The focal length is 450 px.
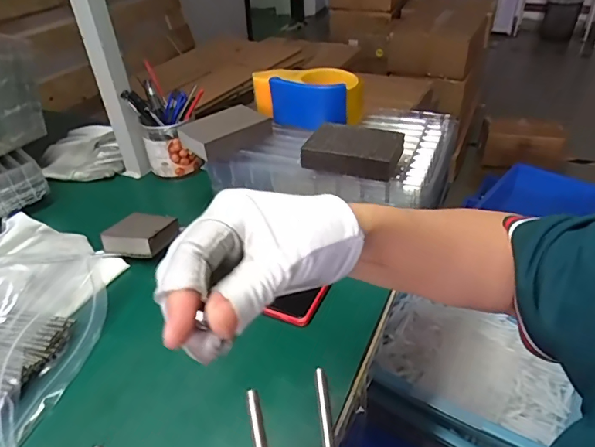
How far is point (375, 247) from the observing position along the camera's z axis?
28.5 cm

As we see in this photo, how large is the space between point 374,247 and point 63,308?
366 millimetres

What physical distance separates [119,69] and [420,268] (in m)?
0.498

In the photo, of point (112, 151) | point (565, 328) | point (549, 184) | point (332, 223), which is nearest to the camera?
point (332, 223)

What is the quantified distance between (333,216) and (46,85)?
1.843 metres

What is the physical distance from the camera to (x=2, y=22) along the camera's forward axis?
150.8cm

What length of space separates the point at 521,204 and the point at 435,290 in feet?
4.149

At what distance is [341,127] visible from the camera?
51.9 cm

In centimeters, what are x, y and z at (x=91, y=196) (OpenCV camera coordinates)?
(-31.8, -4.1, 70.3)

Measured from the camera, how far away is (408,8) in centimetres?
210.6

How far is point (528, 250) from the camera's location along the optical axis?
333 mm

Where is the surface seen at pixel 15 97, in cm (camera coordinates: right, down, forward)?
(-38.8, -17.4, 62.7)

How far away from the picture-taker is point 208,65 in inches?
54.56

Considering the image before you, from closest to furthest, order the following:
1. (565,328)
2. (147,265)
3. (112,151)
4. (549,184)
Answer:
(565,328) < (147,265) < (112,151) < (549,184)

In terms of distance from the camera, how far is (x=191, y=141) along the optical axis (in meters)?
0.543

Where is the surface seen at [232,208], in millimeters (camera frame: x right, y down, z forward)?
(-32, -8, 229)

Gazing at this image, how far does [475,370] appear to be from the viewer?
73.5 centimetres

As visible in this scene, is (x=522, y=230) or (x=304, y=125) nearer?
(x=522, y=230)

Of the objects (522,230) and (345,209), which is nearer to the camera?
(345,209)

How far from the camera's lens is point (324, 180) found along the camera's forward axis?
1.713ft

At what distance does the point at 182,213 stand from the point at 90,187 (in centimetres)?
14.4

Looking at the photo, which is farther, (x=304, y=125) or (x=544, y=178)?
(x=544, y=178)

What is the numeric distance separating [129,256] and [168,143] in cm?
19.1
